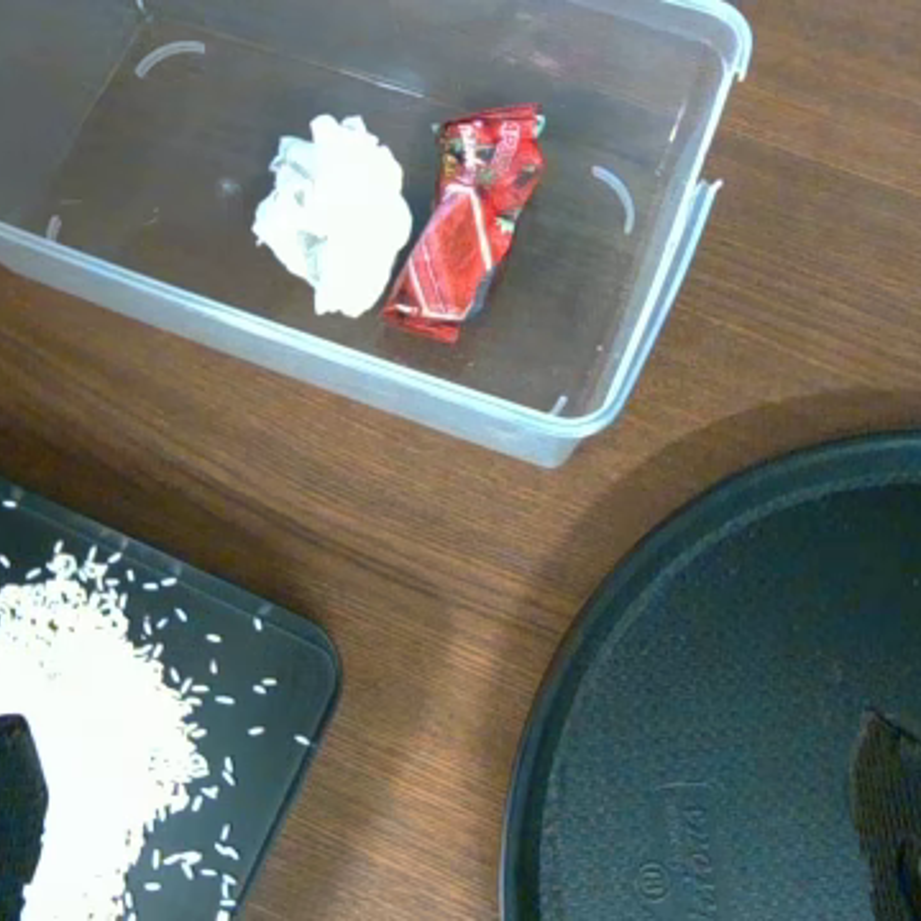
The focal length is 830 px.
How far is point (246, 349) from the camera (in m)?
0.36
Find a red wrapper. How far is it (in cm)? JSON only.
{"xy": [492, 162], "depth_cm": 38.2}
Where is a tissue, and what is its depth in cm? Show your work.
Location: (333, 213)
Edges: (281, 262), (398, 162)
Size in pixels = √((398 − 281)² + (262 − 162)²) = 154 px
Actual size ≈ 6.9 cm
Depth = focal length × actual size / size in pixels = 830 × 6.9 / 154 = 37.2 cm
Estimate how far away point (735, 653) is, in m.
0.35
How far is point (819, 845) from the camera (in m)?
0.33
